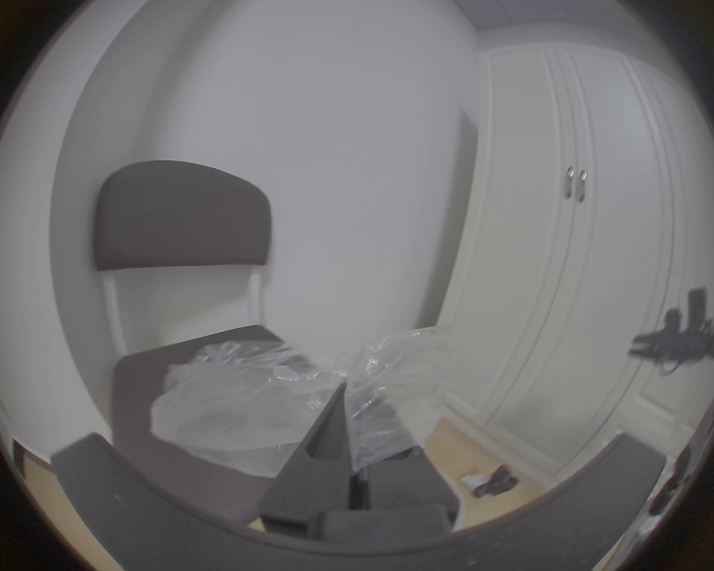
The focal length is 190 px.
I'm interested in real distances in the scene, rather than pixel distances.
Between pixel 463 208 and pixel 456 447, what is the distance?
1.233 m

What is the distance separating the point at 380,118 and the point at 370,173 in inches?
8.56

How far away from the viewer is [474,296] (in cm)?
67.7

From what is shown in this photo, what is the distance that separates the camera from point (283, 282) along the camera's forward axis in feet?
1.836

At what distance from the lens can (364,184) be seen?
2.002 feet

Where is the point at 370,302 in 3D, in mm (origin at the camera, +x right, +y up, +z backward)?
(57, -67, -810)

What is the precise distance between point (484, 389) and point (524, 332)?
279 millimetres

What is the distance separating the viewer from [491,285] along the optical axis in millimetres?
625

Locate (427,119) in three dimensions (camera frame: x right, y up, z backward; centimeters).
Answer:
(31.9, 75.3, -66.6)

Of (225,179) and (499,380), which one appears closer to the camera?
(225,179)

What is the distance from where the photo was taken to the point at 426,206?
2.713ft

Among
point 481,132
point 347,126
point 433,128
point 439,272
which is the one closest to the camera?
point 347,126

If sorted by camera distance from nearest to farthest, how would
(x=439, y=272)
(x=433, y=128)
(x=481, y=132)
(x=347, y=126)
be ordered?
(x=347, y=126), (x=481, y=132), (x=433, y=128), (x=439, y=272)

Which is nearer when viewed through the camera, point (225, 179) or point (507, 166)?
point (225, 179)

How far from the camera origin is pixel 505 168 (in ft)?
1.750

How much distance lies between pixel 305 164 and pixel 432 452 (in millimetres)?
1089

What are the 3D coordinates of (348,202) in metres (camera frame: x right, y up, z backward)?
(-0.028, 0.272, -0.599)

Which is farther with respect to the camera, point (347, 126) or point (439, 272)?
point (439, 272)

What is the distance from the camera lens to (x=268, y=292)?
21.29 inches

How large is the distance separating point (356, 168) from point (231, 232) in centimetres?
43.4

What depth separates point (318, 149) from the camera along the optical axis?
0.479 metres

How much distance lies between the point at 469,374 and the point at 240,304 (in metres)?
0.868

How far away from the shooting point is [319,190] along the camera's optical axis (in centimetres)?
52.6
